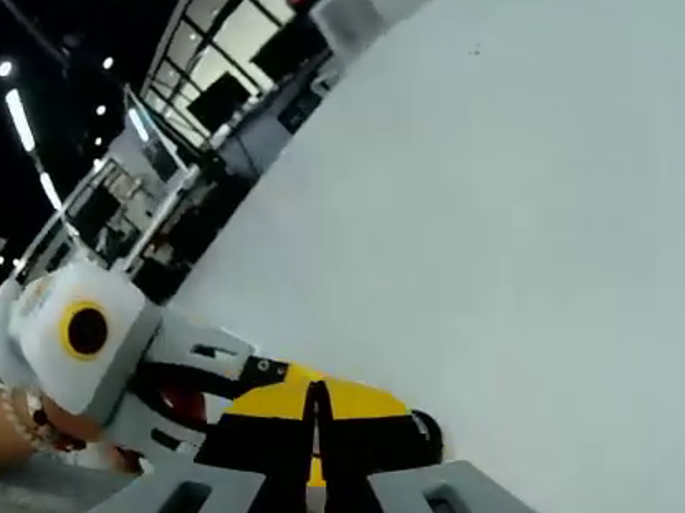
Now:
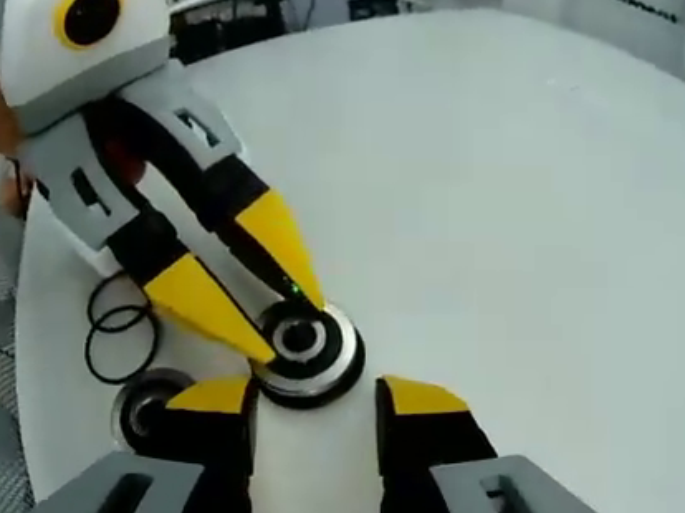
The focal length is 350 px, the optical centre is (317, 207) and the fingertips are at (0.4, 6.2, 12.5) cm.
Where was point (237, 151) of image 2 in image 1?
[251, 352]
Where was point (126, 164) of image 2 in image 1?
[188, 403]
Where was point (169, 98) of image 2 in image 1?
[181, 344]
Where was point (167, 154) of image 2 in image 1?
[209, 382]
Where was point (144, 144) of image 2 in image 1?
[191, 382]
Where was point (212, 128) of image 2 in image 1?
[224, 346]
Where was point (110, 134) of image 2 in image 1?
[162, 388]
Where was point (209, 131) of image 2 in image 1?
[224, 350]
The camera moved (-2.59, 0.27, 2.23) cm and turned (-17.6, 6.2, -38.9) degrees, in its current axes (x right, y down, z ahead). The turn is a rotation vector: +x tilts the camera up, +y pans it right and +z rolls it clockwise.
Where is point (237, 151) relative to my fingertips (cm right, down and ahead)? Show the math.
In image 1: (251, 352)
Lens distortion: too large to triangulate
Depth by eye ≈ 13.8 cm
Right of the camera = (x - centre x) · depth / focal length = (237 - 317) · 13.8 / 350 = -3.2 cm
Down from the camera = (y - centre y) · depth / focal length = (151 - 207) · 13.8 / 350 = -2.2 cm
From the fingertips = (right, down, depth) - fingertips = (-3.2, -2.2, 13.8) - (0.4, 6.2, 12.5) = (-3.6, -8.4, 1.3) cm
Between the fingers? no
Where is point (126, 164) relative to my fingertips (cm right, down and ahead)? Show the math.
In image 1: (188, 403)
Lens distortion: too large to triangulate
Depth by eye ≈ 15.3 cm
Right of the camera ≈ -9.4 cm
Down from the camera ≈ -2.1 cm
From the fingertips = (right, down, depth) - fingertips = (-9.4, -2.1, 15.3) - (0.4, 6.2, 12.5) = (-9.8, -8.3, 2.8) cm
Between the fingers? no
